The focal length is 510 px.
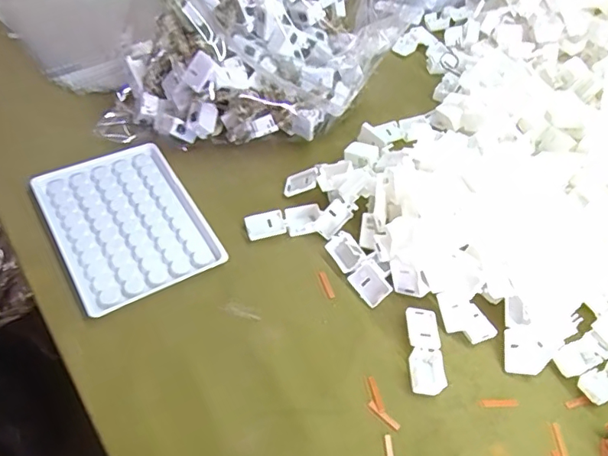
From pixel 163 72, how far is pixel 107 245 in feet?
0.500

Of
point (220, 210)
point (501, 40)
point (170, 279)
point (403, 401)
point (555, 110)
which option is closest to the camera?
point (403, 401)

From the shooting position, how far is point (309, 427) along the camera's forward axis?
290 mm

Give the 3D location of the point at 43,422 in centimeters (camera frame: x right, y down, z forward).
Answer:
(-45.7, 34.1, 89.9)

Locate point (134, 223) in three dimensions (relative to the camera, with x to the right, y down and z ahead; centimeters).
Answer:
(-11.9, -0.4, 36.3)

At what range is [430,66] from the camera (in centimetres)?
52.4

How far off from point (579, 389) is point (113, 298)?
0.986ft

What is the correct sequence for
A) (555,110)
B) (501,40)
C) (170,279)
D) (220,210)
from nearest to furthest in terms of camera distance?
1. (170,279)
2. (220,210)
3. (555,110)
4. (501,40)

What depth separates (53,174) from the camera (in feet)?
1.233

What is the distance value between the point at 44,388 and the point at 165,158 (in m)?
0.671

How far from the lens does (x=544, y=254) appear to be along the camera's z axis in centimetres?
36.6

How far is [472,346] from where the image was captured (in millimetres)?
335

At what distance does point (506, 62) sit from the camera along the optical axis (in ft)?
1.644

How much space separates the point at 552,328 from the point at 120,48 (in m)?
0.406

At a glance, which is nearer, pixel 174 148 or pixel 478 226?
pixel 478 226

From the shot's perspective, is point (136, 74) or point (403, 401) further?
point (136, 74)

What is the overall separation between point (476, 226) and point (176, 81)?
0.258 m

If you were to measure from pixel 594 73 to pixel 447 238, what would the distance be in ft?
0.851

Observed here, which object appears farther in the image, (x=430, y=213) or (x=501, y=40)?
(x=501, y=40)

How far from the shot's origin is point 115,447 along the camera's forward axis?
278 mm

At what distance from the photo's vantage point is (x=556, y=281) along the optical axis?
0.357 metres

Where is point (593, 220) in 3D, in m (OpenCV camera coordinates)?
(0.220, -0.006, 0.390)

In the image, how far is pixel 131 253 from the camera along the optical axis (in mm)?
348
